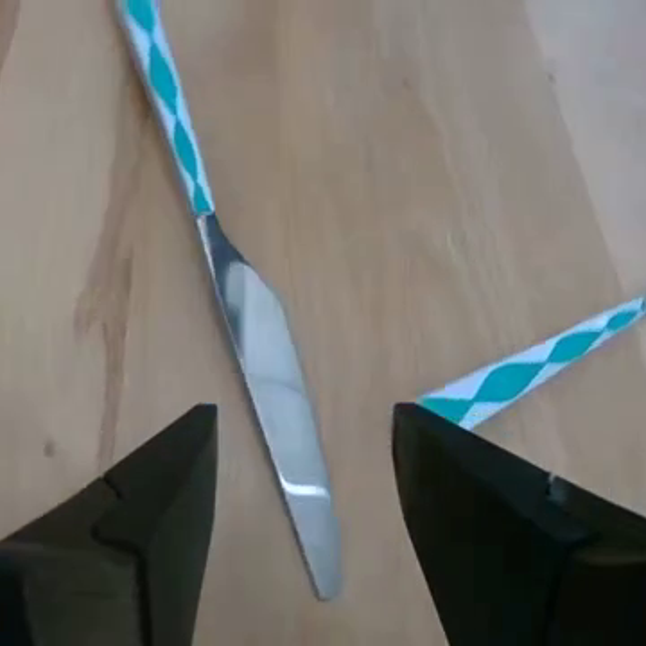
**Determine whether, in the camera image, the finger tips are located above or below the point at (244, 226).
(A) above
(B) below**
B

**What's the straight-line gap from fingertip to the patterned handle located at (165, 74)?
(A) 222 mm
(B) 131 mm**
B

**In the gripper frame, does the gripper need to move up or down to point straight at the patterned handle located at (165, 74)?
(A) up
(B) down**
A

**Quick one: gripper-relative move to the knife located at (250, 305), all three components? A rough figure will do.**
10 mm left, 2 mm up and 65 mm forward

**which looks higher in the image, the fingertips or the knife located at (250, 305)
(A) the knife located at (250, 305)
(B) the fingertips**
A

